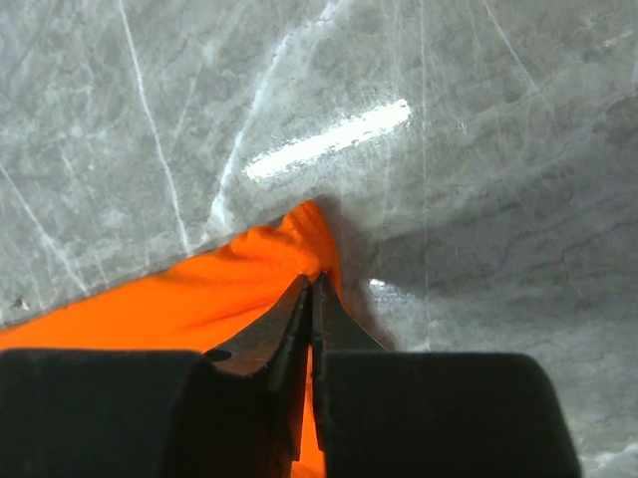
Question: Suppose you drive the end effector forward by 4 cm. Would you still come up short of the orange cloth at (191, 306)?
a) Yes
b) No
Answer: b

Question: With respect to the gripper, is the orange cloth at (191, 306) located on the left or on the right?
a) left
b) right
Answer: a

